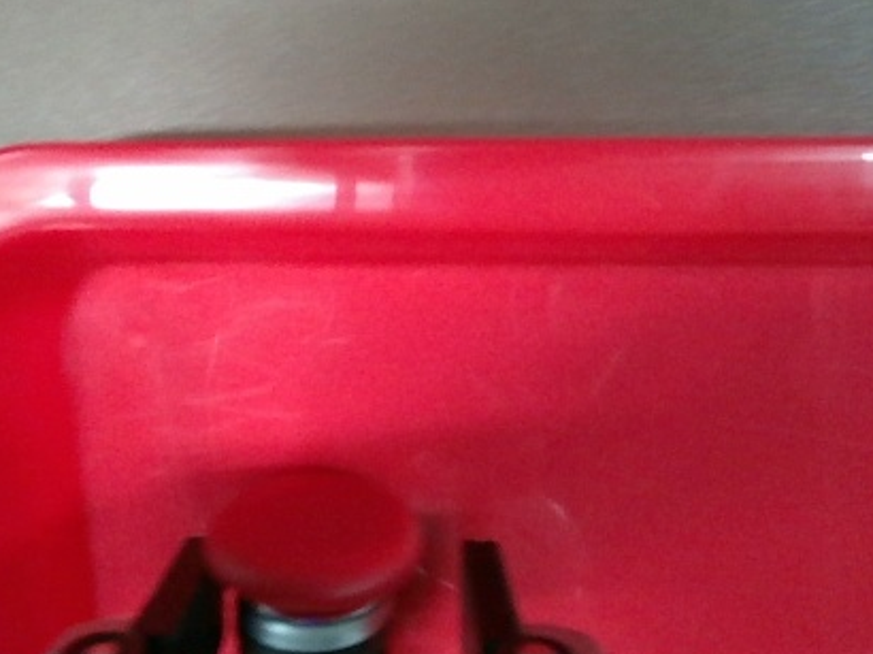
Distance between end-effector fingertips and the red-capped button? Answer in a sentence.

It's 3.2 centimetres.

